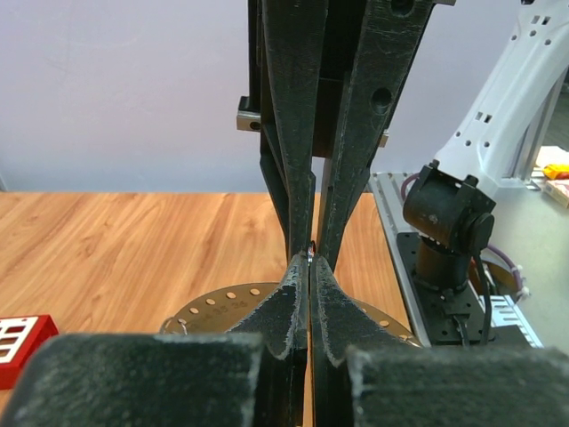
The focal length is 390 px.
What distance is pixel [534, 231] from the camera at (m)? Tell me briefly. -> 0.562 m, roughly.
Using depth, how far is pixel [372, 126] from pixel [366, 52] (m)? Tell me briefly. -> 0.027 m or so.
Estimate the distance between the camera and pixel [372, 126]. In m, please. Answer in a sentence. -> The depth is 0.145 m.
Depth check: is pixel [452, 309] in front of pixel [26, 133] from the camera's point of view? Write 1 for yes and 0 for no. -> 1
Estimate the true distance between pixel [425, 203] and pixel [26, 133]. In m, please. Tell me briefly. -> Roughly 0.712 m in a straight line.
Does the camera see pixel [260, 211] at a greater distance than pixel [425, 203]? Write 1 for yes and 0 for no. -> 1
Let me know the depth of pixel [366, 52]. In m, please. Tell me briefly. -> Roughly 0.133 m from the viewpoint.
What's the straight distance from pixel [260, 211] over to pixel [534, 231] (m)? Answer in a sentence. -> The distance is about 0.432 m.
